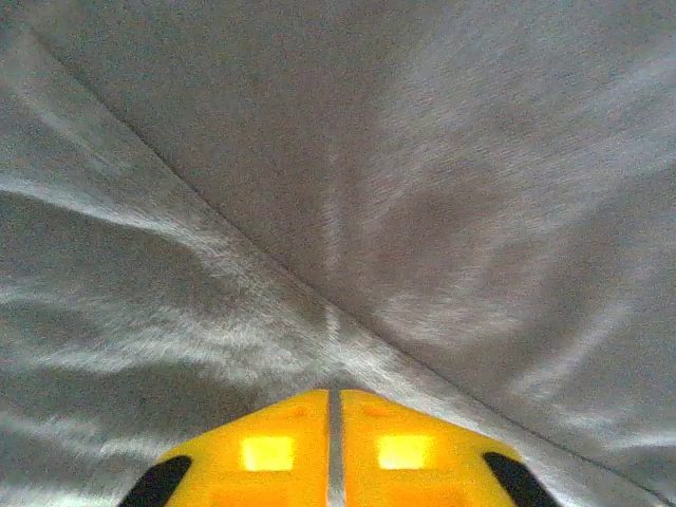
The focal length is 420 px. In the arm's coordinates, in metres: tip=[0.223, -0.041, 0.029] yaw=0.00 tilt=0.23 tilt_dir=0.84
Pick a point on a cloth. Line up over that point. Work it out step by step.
Cloth: pixel (449, 171)
Going straight down, the gripper lands at: (330, 393)
Gap right in the image ≈ 0.025 m
Gap up in the image ≈ 0.052 m
Image right, in the arm's axes = (cos(yaw), sin(yaw)) = (cos(0.00), sin(0.00)) = (1.000, 0.000)
Image up, in the arm's axes = (-sin(yaw), cos(yaw)) = (0.000, 1.000)
Move = gap right * image right + gap up * image up = 0.025 * (1.000, 0.000) + 0.052 * (0.000, 1.000) = (0.025, 0.052) m
Target = tip + move = (0.223, -0.041) + (0.025, 0.052) = (0.248, 0.011) m
Length of the move = sqrt(0.025^2 + 0.052^2) = 0.058 m
Lined up to begin with (within 0.02 m)? 0.058 >= 0.02, so no
